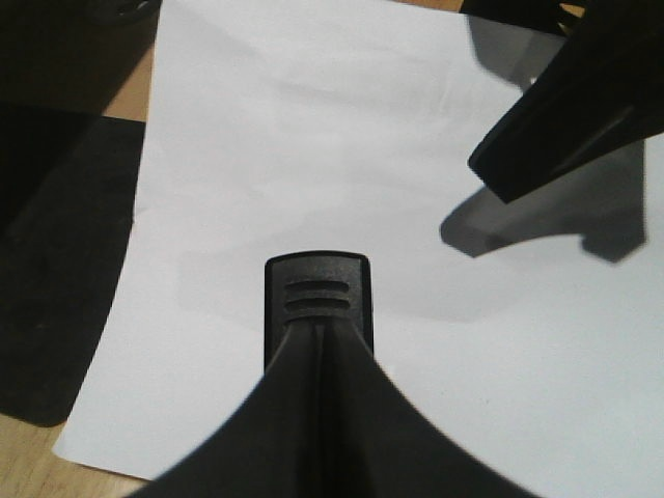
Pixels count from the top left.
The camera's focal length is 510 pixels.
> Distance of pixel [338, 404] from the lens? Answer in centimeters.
Roughly 8.1 centimeters.
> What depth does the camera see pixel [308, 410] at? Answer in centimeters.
Roughly 7.8 centimeters.
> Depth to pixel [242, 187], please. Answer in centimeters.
Roughly 28.9 centimeters.
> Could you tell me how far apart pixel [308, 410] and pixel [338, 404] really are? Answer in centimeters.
Roughly 0.5 centimeters.
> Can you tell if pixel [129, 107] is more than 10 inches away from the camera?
Yes.
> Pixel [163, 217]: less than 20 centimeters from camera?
No.
